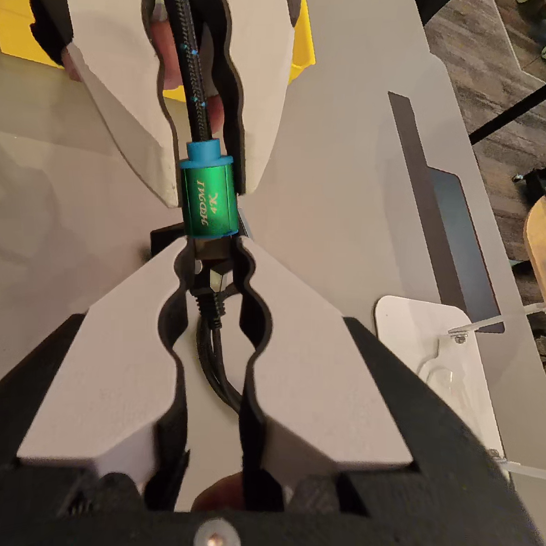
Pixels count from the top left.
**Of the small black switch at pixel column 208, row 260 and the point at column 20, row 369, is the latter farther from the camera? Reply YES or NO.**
NO

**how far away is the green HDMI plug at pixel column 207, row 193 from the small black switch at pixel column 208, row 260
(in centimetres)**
2.6 cm

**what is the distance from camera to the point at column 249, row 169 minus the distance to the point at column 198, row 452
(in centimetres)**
-17.4 cm

